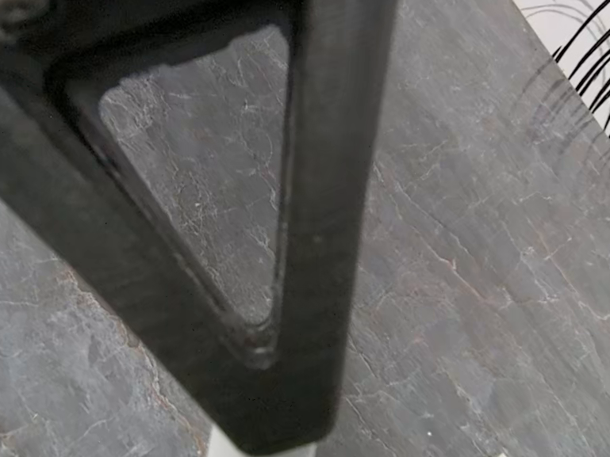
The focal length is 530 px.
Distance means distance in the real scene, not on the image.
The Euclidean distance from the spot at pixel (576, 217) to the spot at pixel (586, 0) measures 0.25 meters.
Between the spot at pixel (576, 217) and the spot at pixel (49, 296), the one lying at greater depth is the spot at pixel (576, 217).
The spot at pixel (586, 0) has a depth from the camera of 0.57 meters.
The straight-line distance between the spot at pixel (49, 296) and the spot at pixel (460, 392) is 0.20 meters.
